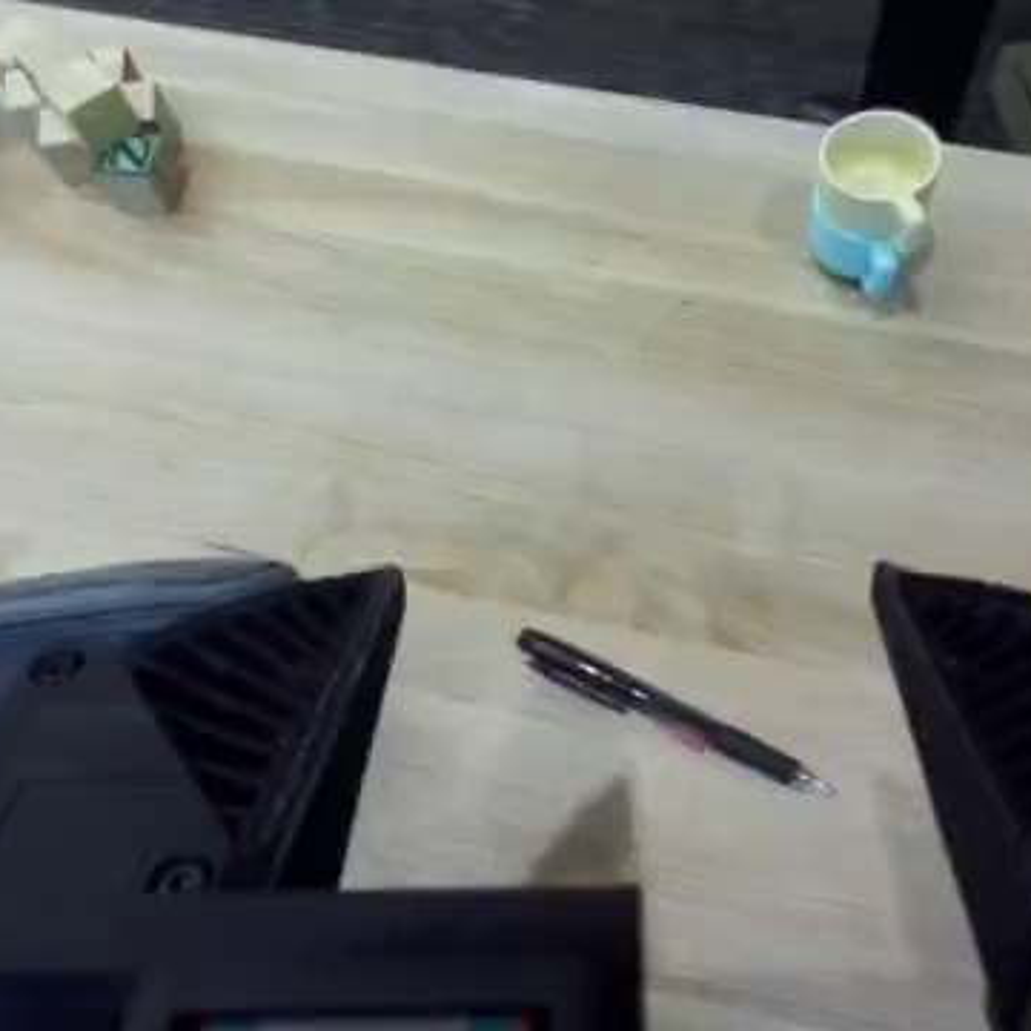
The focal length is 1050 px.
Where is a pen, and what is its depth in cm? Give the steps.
Position in the image: (559, 660)
Edges: (515, 642), (835, 791)
Size in pixels = √((835 − 515)² + (791 − 642)²) = 353 px
Real size ≈ 14.5 cm
Depth = focal length × real size / size in pixels = 1050 × 14.5 / 353 = 43.1 cm
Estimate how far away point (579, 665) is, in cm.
44.0
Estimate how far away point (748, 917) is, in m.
0.40
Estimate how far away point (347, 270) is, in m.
0.54
